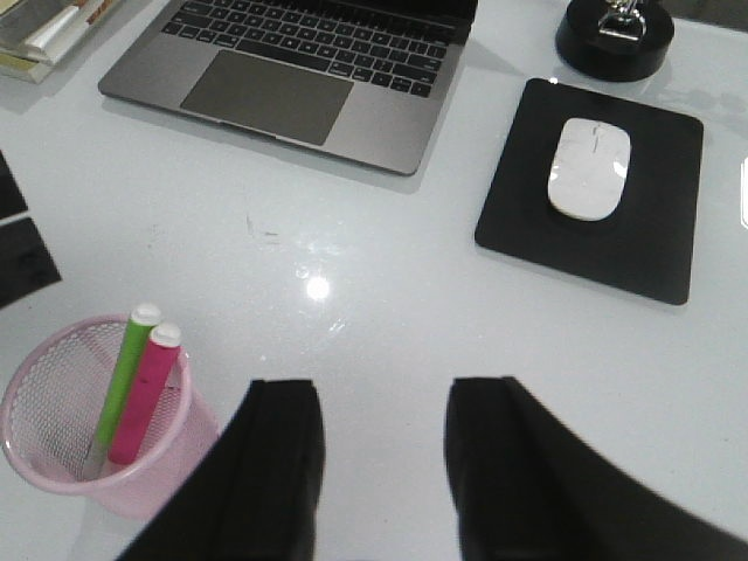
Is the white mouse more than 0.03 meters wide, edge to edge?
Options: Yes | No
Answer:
Yes
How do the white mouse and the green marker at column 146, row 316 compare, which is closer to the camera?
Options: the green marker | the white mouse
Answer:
the green marker
